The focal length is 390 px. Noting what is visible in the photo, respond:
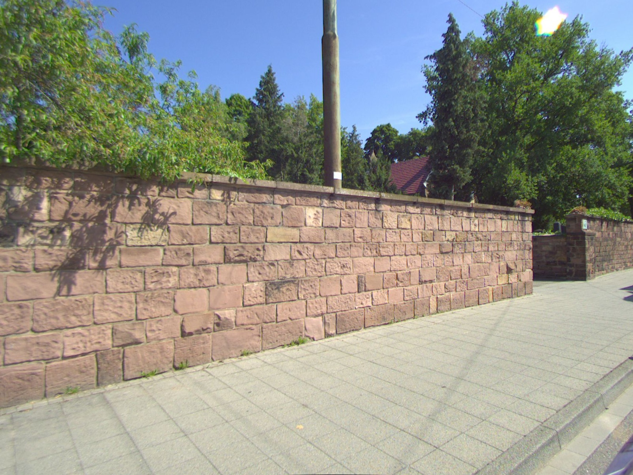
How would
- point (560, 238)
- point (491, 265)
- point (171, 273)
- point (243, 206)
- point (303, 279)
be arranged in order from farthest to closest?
point (560, 238), point (491, 265), point (303, 279), point (243, 206), point (171, 273)

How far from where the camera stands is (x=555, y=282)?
11.7 meters

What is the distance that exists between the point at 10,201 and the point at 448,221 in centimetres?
608

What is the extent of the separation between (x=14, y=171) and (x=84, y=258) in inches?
33.3

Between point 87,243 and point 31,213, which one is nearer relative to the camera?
point 31,213

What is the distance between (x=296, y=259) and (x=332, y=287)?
26.9 inches

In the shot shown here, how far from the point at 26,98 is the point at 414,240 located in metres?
5.16

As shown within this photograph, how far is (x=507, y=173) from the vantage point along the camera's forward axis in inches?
974

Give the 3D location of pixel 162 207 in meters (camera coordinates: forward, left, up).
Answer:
(3.97, 1.52, 0.29)

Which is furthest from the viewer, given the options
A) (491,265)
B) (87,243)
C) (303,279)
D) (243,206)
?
(491,265)

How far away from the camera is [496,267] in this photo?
8031 millimetres

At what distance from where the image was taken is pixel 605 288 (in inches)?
395

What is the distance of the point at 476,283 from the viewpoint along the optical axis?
753 centimetres

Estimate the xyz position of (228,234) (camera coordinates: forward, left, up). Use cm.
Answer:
(440, 96, 3)

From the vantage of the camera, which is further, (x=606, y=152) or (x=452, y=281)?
(x=606, y=152)

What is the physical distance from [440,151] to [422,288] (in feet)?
42.0

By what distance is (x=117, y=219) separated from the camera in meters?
3.73

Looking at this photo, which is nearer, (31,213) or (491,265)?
(31,213)

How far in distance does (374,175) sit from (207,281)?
26.3 metres

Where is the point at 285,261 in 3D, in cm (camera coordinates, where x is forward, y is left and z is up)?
(482, 38, -28)

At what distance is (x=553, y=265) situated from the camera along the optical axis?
13240 millimetres

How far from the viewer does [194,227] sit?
4.17 m

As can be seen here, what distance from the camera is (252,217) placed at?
4565mm
